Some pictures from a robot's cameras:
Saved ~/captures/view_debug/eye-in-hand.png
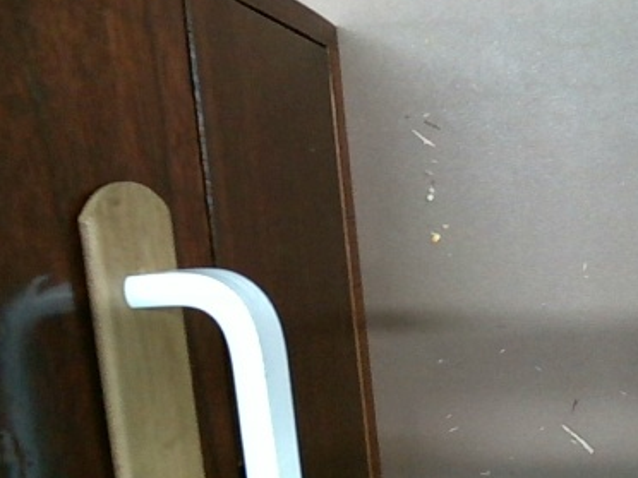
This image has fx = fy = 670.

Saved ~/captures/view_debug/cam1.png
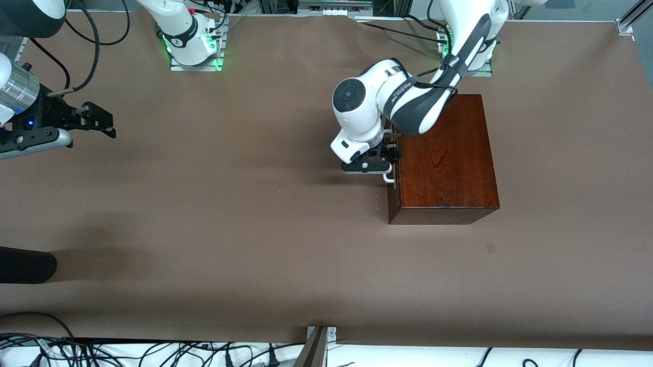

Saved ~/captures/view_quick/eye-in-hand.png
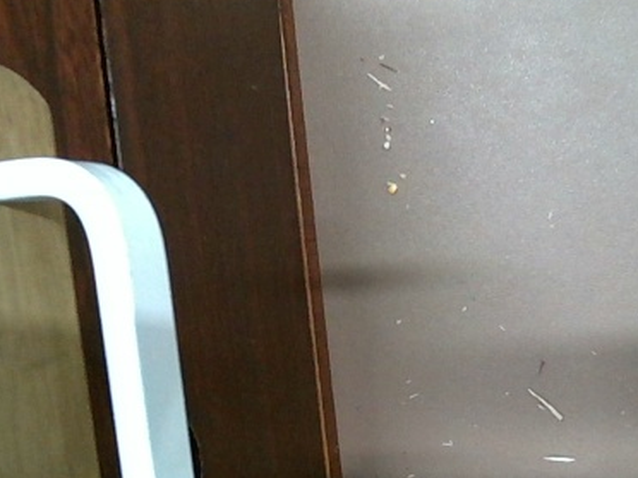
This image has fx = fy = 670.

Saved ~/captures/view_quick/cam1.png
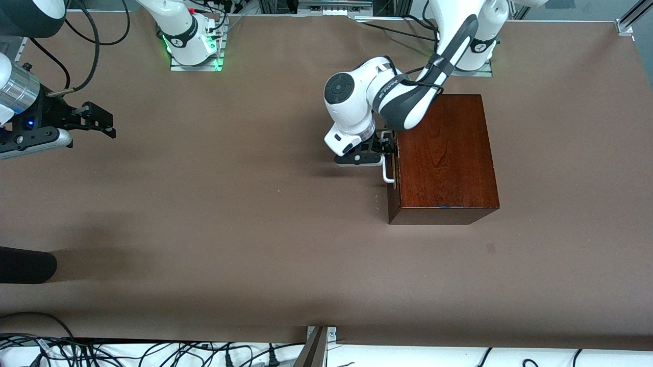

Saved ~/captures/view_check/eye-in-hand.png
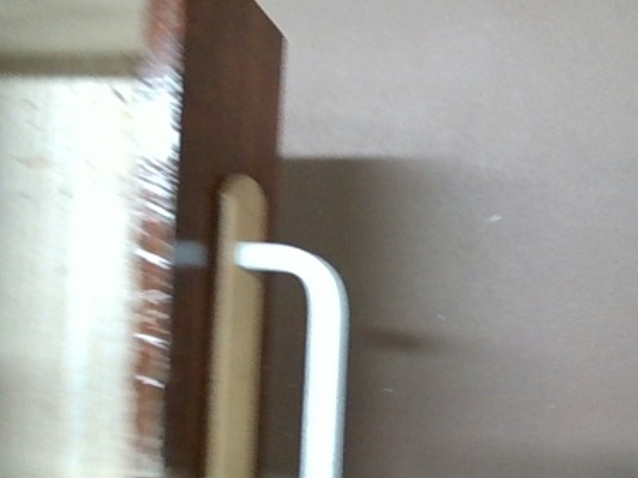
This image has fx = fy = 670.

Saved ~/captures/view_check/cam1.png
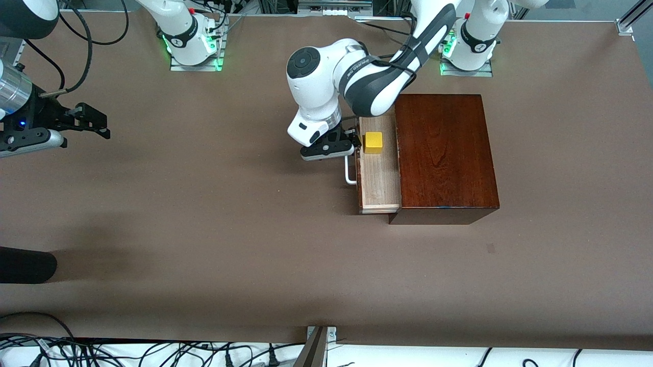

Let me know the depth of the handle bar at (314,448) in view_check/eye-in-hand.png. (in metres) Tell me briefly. 0.195 meters from the camera.
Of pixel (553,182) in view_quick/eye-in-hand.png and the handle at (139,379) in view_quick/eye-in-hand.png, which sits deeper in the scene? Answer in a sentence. The farther one is pixel (553,182) in view_quick/eye-in-hand.png.
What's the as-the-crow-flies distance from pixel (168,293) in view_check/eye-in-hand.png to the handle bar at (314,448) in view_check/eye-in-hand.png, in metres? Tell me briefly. Close to 0.065 meters.
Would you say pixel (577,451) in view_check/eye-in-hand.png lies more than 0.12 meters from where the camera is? Yes
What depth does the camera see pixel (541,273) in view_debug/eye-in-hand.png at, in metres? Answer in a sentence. I'd say 0.264 meters.
